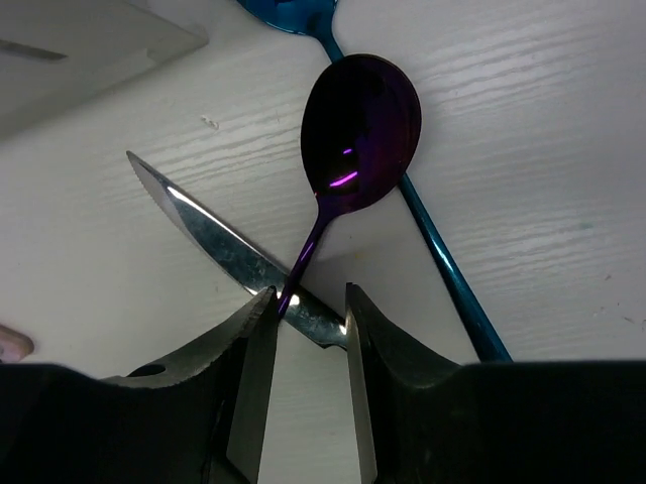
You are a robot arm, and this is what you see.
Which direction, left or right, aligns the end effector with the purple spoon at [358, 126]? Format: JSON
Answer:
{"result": "right"}
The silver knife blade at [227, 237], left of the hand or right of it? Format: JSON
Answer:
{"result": "left"}
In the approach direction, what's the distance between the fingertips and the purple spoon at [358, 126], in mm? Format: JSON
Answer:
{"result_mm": 27}
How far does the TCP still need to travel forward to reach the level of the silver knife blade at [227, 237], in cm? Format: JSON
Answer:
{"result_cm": 2.5}
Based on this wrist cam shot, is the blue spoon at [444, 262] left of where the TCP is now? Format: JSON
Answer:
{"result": false}
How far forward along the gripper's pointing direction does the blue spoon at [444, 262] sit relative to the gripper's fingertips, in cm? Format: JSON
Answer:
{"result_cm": 1.0}
